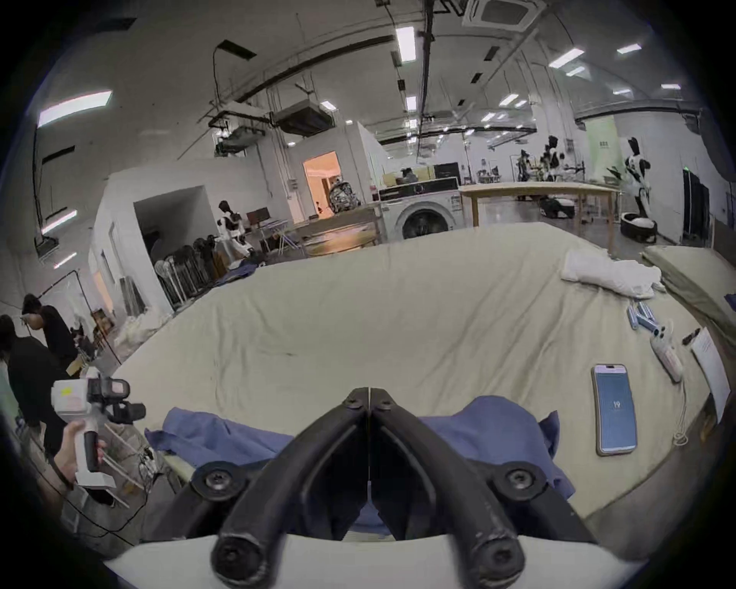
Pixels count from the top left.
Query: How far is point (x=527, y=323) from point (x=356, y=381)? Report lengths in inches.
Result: 13.7 in
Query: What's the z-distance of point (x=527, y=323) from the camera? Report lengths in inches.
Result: 13.9 in
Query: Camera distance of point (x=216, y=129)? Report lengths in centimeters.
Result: 377.2 cm
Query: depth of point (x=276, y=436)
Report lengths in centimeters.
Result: 26.6 cm
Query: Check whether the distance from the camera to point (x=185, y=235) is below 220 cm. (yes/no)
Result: No
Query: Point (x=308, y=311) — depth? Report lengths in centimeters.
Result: 62.4 cm
